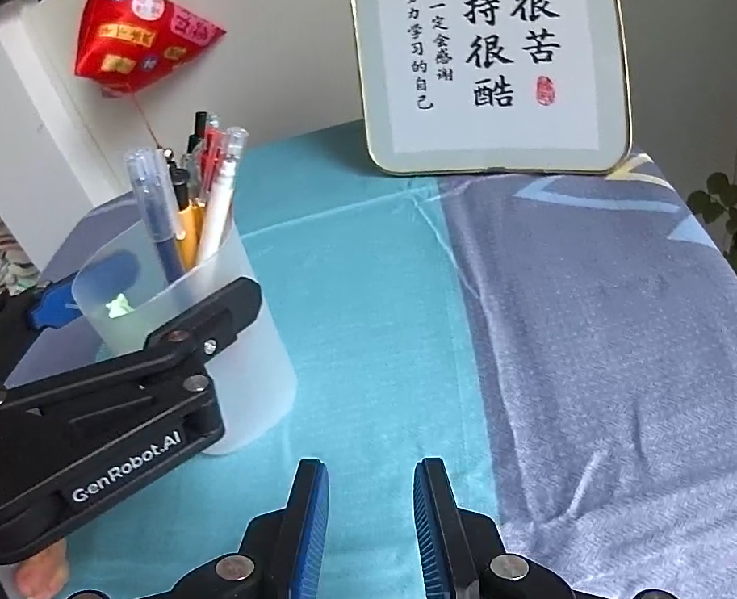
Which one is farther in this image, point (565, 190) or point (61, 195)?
point (61, 195)

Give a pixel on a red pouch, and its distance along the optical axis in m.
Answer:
[133, 26], 0.494 m

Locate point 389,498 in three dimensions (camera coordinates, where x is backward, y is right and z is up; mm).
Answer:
(-186, 8, -79)

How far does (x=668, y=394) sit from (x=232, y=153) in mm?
196

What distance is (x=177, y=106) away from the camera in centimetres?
67.6

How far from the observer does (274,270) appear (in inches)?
12.83

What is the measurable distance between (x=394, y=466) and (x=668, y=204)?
23.0cm

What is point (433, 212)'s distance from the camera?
1.057 feet

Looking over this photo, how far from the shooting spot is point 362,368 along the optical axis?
243 mm

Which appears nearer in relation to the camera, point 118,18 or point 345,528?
point 345,528

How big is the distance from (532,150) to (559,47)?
77 mm

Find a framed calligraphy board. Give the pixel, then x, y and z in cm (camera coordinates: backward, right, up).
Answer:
(487, 18), at (-30.0, 8.2, 19.7)

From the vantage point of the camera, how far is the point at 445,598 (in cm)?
6.8

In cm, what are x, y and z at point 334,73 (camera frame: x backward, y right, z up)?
(-64.3, -4.7, 31.5)

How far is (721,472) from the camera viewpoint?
148mm

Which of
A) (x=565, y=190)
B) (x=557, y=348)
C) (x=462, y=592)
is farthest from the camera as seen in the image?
(x=565, y=190)

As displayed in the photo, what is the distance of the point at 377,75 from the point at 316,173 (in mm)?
104

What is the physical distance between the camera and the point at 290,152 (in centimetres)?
46.8

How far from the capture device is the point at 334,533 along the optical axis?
18.0cm
